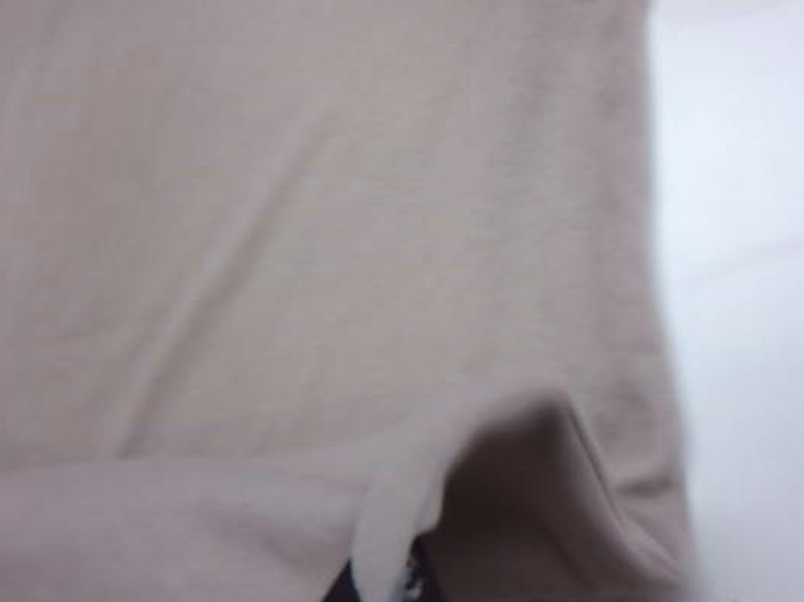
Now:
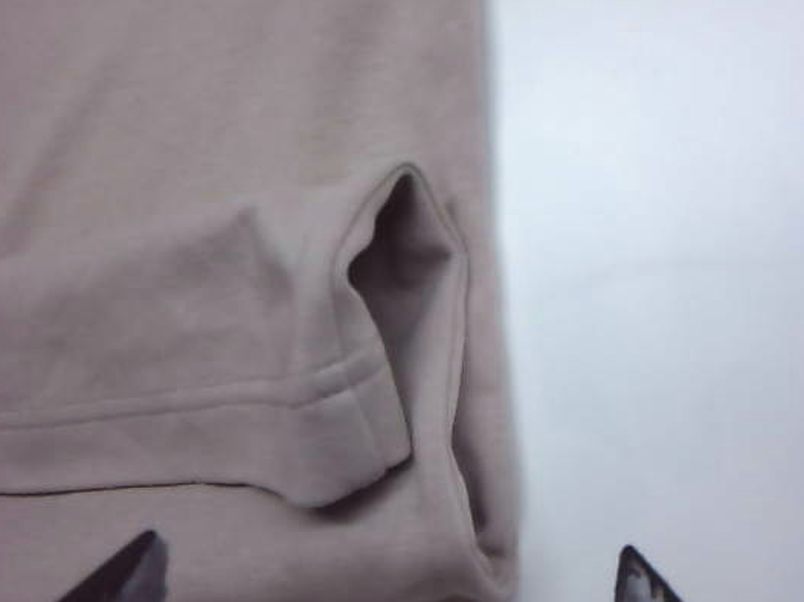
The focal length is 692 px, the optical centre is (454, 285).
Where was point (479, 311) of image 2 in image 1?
[644, 290]
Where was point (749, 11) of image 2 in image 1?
out of view
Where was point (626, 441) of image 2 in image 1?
[775, 387]
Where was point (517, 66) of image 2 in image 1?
[669, 99]
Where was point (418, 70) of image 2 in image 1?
[585, 107]
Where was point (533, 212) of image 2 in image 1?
[686, 211]
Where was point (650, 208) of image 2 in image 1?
[787, 203]
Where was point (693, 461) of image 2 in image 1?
out of view
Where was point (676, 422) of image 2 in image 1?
out of view
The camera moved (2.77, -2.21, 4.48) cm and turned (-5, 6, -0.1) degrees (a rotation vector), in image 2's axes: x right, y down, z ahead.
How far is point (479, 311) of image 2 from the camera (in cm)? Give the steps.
Match in image 1: (644, 290)
Lens distortion: small
Without the rotation = (644, 290) rotated by (5, -6, 0.1) degrees = (568, 230)
Parallax in x = 568 - 479 = 89 px
Pixels from centre = 568 - 454 = 114 px
Depth = (focal length * move right - pixels from centre * move ahead) / parallax = (692 * 2.77 - 114 * 4.48) / 89 = (1916.84 - 510.72) / 89 = 1406.12 / 89 = 15.8 cm
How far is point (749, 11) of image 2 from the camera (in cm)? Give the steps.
Match in image 1: out of view, so can't triangulate
Depth by eye: about 14.6 cm
